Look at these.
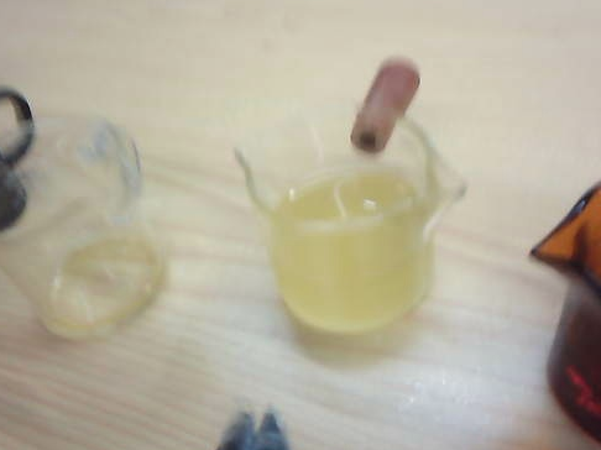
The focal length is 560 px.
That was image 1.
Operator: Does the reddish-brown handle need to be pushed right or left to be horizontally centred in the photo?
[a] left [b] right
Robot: a
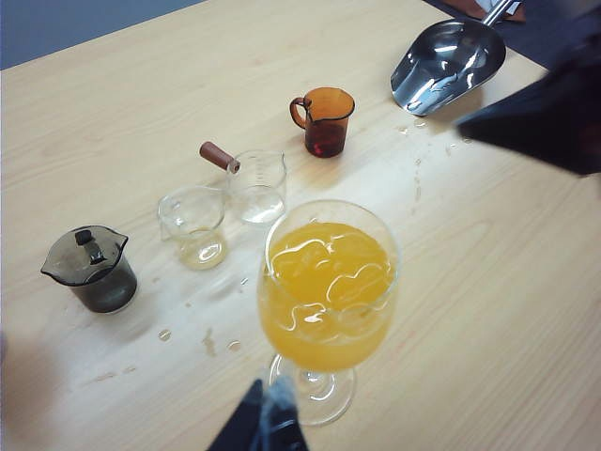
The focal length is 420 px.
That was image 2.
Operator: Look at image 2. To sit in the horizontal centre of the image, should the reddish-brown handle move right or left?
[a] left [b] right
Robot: b
